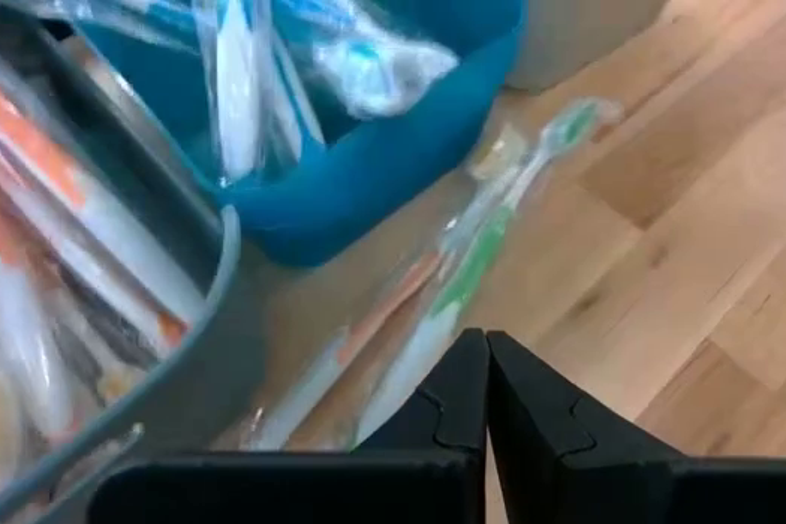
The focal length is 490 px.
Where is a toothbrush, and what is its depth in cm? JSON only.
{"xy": [101, 214], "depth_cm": 14.3}
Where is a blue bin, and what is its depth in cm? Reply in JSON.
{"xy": [318, 207], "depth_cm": 15.3}
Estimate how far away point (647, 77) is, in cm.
24.2
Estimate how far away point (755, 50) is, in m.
0.253
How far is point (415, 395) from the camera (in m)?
0.073
